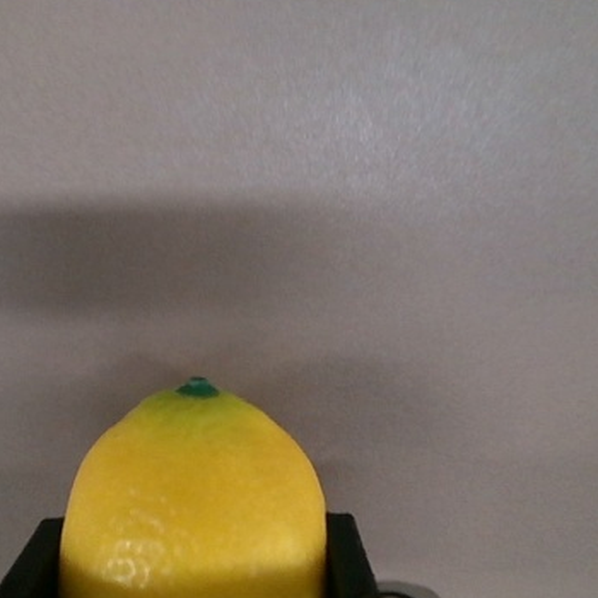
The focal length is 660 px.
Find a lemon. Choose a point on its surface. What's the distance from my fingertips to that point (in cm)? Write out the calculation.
Where the fingertips would meet: pixel (196, 545), depth ≈ 16.4 cm
Lemon: pixel (195, 533), depth ≈ 12.9 cm
Ahead = object depth − fingertip depth = 12.9 − 16.4 = -3.5 cm
Right of the fingertips ≈ 0.2 cm
Down from the fingertips ≈ -1.5 cm
Total distance = √(ahead² + right² + down²) = √((-3.5)² + 0.2² + (-1.5)²) = 3.8 cm
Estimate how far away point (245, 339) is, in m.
0.177
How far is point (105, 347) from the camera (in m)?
0.177
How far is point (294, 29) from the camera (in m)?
0.162
